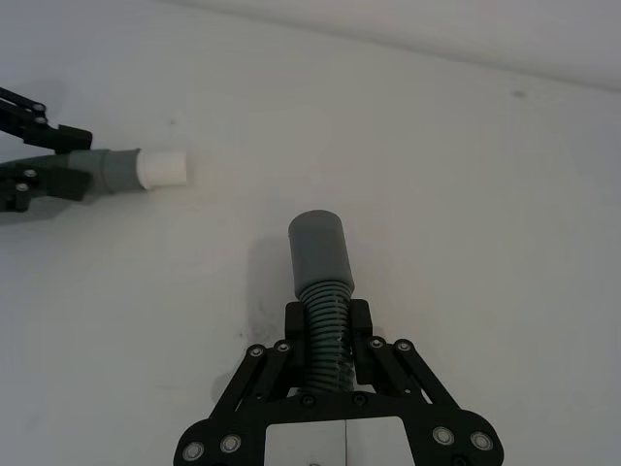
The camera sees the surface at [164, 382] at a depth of 16.4 cm.
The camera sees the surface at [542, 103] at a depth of 30.4 cm.
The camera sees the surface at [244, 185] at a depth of 23.9 cm.
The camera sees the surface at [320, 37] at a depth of 35.7 cm.
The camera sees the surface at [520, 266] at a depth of 20.5 cm.
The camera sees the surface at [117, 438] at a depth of 15.0 cm.
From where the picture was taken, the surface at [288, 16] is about 38.1 cm away.
